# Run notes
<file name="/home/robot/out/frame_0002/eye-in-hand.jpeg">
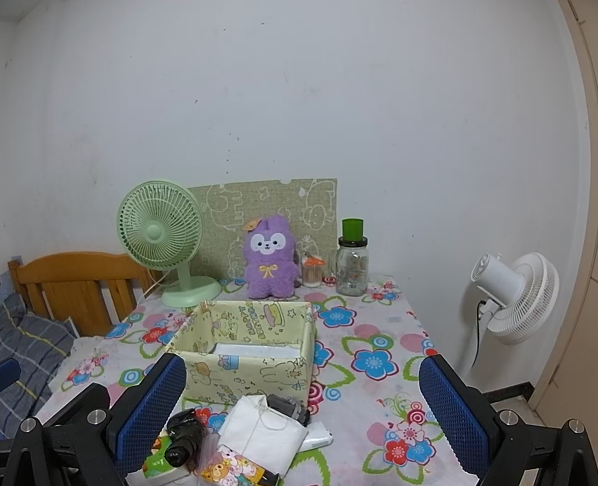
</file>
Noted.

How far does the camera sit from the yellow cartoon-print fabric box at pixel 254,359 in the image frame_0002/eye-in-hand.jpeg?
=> 12.5 in
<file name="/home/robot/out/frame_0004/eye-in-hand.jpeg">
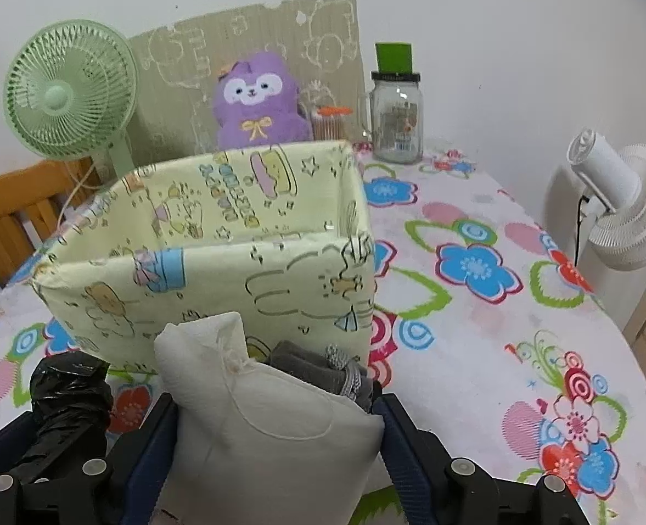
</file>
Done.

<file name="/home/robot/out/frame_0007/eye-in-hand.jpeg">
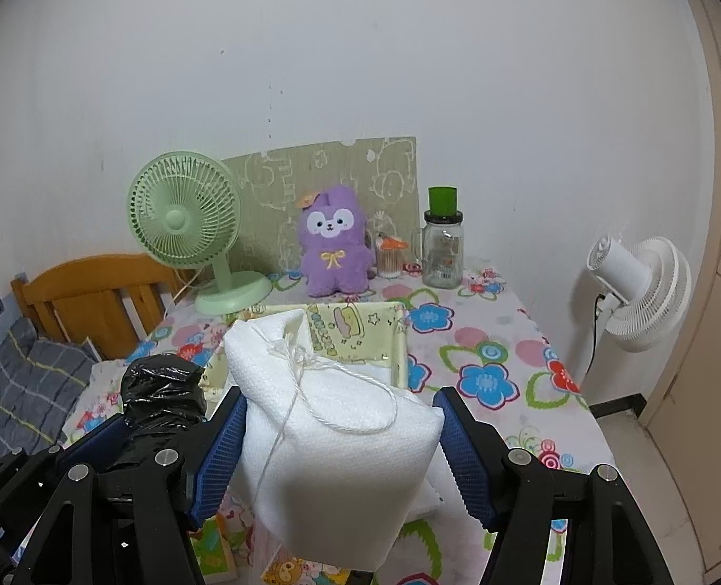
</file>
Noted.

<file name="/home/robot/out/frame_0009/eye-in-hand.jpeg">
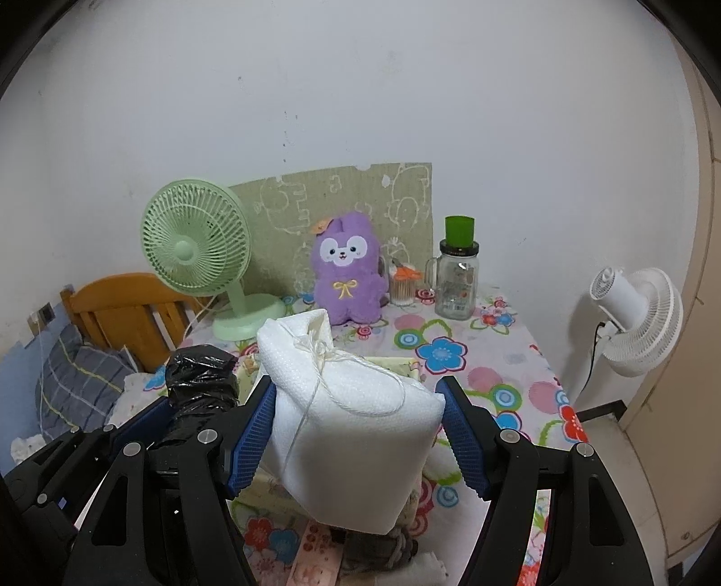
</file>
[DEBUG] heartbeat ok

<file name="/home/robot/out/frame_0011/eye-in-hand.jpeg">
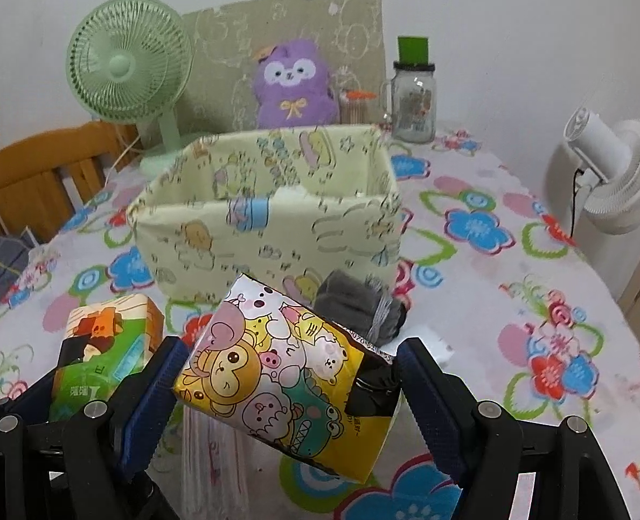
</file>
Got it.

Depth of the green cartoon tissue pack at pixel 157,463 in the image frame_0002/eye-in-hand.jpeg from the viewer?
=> 8.6 in
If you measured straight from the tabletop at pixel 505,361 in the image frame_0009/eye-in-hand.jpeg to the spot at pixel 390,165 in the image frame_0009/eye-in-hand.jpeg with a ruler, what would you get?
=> 16.6 in
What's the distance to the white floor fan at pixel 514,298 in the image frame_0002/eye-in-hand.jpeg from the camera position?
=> 23.9 in
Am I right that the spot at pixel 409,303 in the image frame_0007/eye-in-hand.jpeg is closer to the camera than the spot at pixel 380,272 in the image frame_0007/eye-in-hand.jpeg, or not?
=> yes
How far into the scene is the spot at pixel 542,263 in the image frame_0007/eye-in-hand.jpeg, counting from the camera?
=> 28.3 in
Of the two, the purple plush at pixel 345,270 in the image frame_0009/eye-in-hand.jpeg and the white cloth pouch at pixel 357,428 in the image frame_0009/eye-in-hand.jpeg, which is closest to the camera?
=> the white cloth pouch
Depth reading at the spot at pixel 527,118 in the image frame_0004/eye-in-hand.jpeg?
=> 22.3 in
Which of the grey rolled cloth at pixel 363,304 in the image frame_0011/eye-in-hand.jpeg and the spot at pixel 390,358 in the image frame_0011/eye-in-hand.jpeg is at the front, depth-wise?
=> the spot at pixel 390,358 in the image frame_0011/eye-in-hand.jpeg
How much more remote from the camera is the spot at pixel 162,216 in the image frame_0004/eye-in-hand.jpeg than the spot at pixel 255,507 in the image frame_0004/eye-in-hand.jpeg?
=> 8.2 in
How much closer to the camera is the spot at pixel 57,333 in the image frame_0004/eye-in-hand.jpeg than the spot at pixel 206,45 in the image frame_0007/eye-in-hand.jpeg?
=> 10.1 in
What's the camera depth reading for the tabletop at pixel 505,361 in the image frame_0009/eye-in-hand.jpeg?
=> 15.2 in
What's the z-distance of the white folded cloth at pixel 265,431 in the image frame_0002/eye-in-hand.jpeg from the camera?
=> 10.2 in
